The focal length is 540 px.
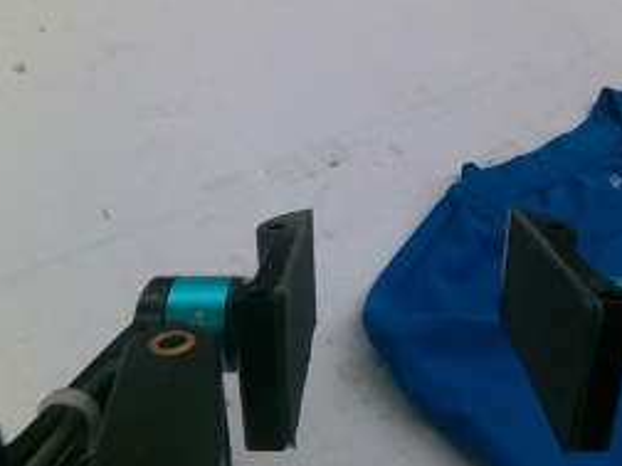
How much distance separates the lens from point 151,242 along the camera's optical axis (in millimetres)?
202

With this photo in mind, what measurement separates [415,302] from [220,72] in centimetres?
15.9

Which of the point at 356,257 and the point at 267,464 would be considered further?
the point at 356,257

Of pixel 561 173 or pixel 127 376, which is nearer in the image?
pixel 127 376

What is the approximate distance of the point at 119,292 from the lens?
18.7 cm

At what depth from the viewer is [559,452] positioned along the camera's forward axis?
15.9 centimetres

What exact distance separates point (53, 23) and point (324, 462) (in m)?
0.255

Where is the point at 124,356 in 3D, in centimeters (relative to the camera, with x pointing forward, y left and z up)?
(7.1, 2.4, -1.6)

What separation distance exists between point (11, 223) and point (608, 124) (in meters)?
0.288

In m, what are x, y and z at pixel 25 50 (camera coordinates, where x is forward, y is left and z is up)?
(0.269, 0.134, 0.086)

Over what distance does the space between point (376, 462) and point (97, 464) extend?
0.119 m

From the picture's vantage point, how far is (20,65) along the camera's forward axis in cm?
26.1

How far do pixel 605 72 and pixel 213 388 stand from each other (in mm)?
350

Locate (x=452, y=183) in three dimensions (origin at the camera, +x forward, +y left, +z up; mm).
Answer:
(225, -61, 21)

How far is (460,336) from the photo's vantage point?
0.561 ft

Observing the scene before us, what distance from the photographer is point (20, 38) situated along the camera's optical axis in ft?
0.904

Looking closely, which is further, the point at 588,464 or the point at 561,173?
the point at 561,173

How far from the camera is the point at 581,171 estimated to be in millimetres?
250

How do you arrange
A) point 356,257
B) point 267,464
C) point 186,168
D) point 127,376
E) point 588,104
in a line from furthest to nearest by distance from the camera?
point 588,104 > point 186,168 > point 356,257 > point 267,464 > point 127,376

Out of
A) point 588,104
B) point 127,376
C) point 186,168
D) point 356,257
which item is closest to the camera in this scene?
point 127,376

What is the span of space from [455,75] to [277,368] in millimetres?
261

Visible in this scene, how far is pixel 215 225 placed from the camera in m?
0.210

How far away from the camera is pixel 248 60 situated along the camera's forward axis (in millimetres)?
285
